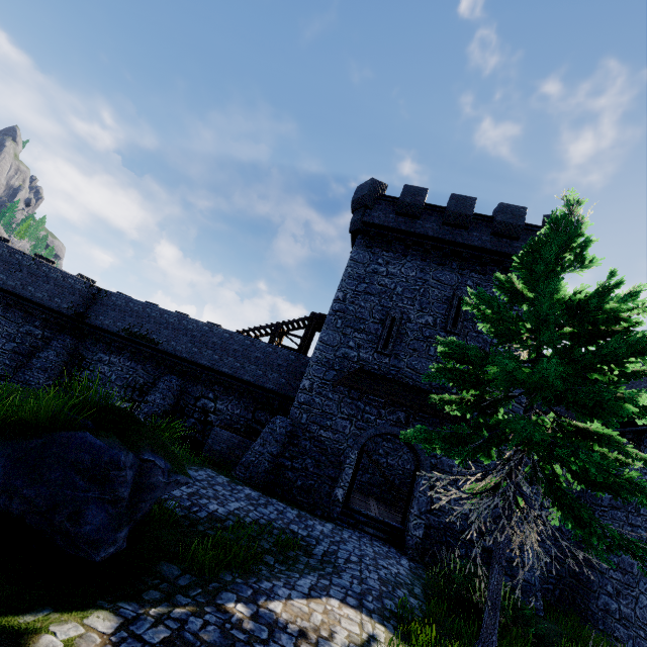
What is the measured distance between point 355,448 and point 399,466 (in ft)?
28.2

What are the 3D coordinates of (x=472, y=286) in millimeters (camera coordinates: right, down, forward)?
(7584, -1877, 16453)

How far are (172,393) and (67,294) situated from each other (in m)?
10.5

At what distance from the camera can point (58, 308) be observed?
21.3m

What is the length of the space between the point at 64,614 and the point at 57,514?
3.60 ft

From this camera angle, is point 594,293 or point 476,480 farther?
point 476,480

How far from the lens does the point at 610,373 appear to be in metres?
6.69

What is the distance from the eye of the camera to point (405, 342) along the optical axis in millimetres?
15773

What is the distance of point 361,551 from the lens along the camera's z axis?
32.8 ft

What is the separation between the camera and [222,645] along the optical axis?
3.89 metres

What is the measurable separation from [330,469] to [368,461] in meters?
8.34

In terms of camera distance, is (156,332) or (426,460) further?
(156,332)

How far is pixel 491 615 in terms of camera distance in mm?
5832

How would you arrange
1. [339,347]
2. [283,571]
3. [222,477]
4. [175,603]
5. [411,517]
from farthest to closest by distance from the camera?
[339,347] → [411,517] → [222,477] → [283,571] → [175,603]

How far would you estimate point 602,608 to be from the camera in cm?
1252

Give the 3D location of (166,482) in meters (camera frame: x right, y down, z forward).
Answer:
(-2.77, 2.81, 5.70)

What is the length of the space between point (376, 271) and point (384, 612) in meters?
13.9

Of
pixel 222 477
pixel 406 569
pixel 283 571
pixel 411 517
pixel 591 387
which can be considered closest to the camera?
pixel 591 387

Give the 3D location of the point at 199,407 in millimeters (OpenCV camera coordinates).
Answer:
(-7411, 5052, 19359)

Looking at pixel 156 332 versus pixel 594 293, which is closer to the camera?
pixel 594 293

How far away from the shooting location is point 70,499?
14.0 ft

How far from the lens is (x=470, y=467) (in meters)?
13.5

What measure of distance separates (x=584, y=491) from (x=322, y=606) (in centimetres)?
1545
